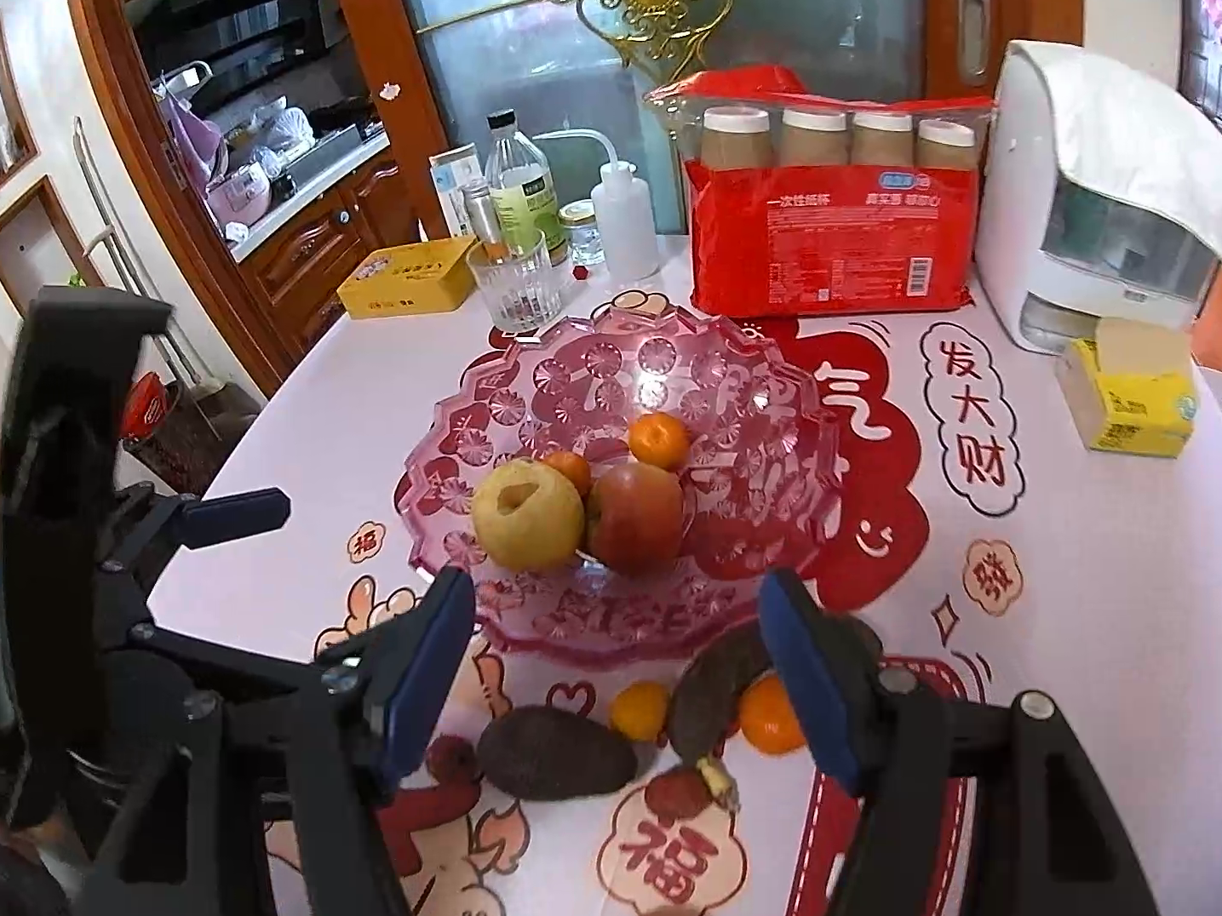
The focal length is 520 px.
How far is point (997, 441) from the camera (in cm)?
34.0
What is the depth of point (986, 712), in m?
0.06
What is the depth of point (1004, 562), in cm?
27.8
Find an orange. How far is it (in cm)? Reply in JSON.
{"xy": [768, 722], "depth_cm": 22.8}
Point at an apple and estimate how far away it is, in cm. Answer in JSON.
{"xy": [527, 511], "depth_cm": 29.1}
